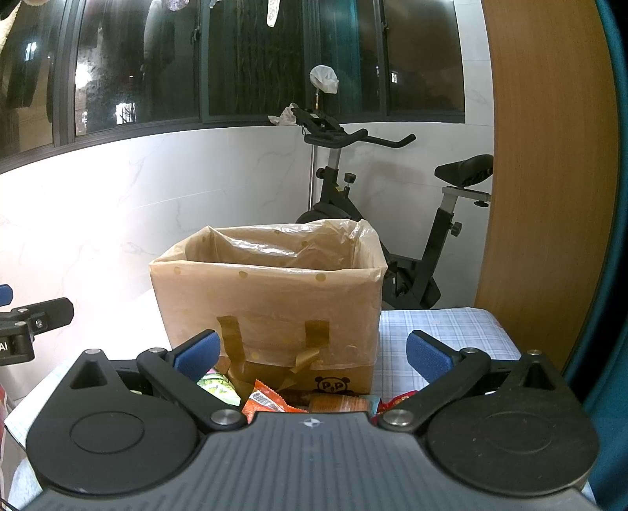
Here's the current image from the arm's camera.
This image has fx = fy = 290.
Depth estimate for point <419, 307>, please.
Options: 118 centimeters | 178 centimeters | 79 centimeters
118 centimeters
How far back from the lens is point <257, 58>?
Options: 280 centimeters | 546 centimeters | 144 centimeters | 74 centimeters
144 centimeters
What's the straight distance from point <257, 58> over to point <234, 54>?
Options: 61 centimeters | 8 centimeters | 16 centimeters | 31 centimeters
16 centimeters
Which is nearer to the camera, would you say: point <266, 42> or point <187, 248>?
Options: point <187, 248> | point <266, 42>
point <187, 248>
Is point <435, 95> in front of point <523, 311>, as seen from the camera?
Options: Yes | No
No
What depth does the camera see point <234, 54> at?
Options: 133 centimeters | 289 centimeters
133 centimeters
